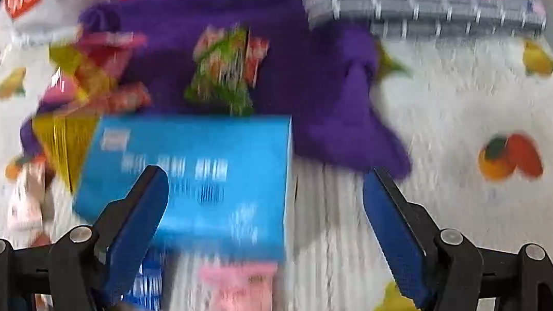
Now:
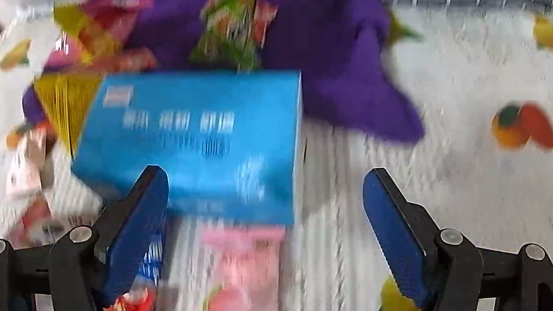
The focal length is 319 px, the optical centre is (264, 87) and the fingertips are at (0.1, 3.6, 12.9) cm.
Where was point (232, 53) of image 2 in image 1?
[224, 95]
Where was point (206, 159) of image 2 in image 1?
[202, 205]
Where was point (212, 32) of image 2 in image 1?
[204, 76]
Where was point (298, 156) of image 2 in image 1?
[289, 196]
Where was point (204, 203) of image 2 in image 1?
[201, 242]
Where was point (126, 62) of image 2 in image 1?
[121, 99]
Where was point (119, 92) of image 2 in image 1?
[116, 135]
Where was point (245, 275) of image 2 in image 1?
[241, 310]
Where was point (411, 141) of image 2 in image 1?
[398, 177]
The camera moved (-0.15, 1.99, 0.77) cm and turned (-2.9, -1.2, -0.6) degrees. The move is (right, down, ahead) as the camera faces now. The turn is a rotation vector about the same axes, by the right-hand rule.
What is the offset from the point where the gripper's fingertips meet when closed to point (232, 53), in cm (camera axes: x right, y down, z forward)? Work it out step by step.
In image 1: (224, 95)
Lens distortion: small
With the camera's turn undone = (224, 95) rotated by (2.9, 1.2, 0.6) degrees = (231, 78)
Disparity in y = 78 - 53 = 25 px
Pixels from centre = 78 - 87 = -9 px
Depth = (focal length · move down - pixels from centre · move ahead) / disparity = (319 · 1.99 - (-9) · 0.77) / 25 = (634.81 - (-6.93)) / 25 = 641.74 / 25 = 25.7 cm
Right of the camera = (x - centre x) · depth / focal length = (232 - 264) · 25.7 / 319 = -2.6 cm
Down from the camera = (y - centre y) · depth / focal length = (53 - 87) · 25.7 / 319 = -2.7 cm
Offset = (right, down, depth) - fingertips = (-2.6, -2.7, 25.7) - (0.1, 3.6, 12.9) = (-2.7, -6.3, 12.8) cm
If I closed now, would that point be between the fingertips? no
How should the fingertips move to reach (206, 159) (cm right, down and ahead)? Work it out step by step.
In image 1: (202, 205)
Lens distortion: too large to triangulate
Depth ≈ 17.7 cm
Right of the camera = (x - centre x) · depth / focal length = (206 - 264) · 17.7 / 319 = -3.2 cm
Down from the camera = (y - centre y) · depth / focal length = (159 - 87) · 17.7 / 319 = 4.0 cm
Offset = (right, down, depth) - fingertips = (-3.2, 4.0, 17.7) - (0.1, 3.6, 12.9) = (-3.3, 0.4, 4.8) cm
If I closed now, would that point be between the fingertips? no
